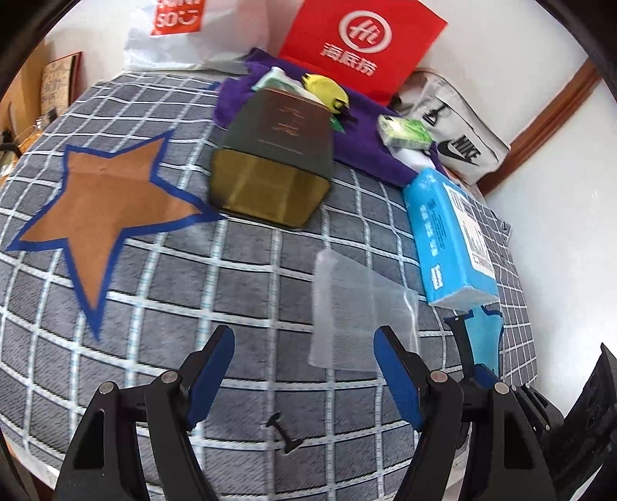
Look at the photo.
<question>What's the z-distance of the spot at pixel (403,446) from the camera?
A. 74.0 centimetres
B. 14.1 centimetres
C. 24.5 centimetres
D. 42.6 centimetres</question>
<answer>B</answer>
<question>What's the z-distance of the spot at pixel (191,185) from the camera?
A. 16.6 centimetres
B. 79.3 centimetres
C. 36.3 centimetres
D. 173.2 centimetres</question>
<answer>A</answer>
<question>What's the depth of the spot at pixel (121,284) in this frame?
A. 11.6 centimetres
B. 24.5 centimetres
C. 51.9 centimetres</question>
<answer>A</answer>
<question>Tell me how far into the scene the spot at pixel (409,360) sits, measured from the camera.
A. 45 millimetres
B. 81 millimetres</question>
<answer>B</answer>
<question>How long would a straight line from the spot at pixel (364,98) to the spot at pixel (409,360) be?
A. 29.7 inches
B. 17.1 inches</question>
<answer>B</answer>
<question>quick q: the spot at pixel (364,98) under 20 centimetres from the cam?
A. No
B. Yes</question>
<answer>A</answer>
